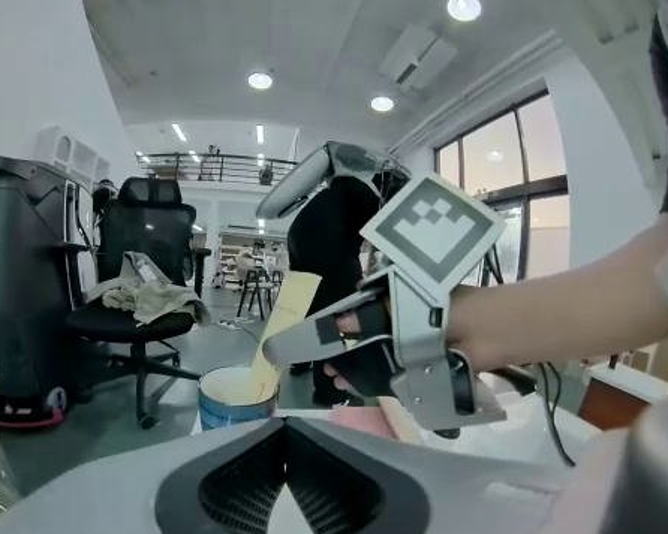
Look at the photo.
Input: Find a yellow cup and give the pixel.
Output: Not in frame
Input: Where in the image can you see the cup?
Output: (232, 398)
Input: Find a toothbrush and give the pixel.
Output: Not in the image
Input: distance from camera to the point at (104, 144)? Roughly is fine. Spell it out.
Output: One hundred eighty-seven centimetres
